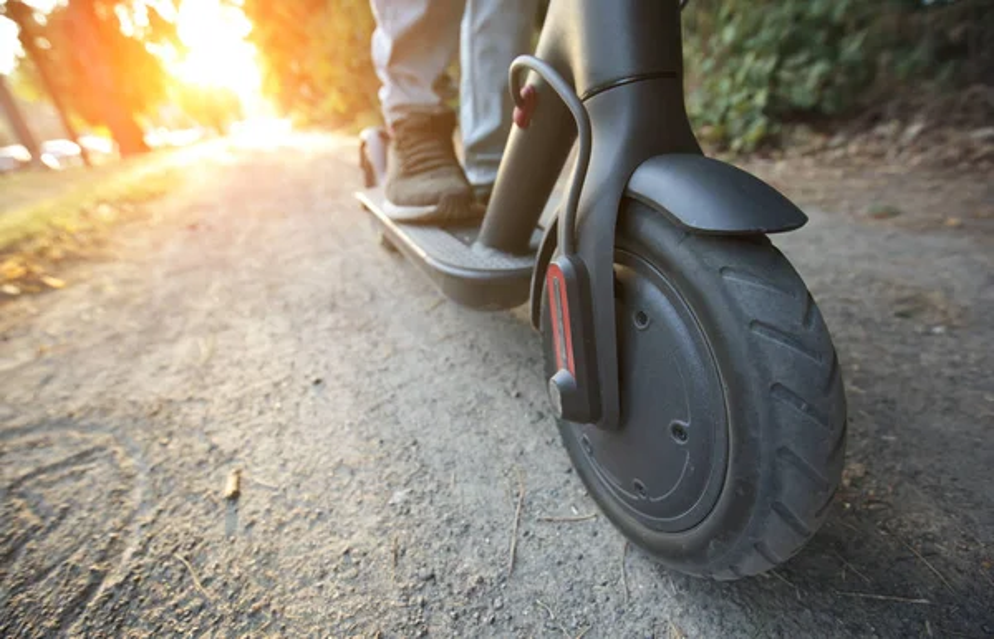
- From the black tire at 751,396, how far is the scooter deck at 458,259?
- About 13.7 inches
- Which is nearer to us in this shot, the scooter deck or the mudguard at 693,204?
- The mudguard
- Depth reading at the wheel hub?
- About 14.0 inches
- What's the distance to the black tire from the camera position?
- About 11.9 inches
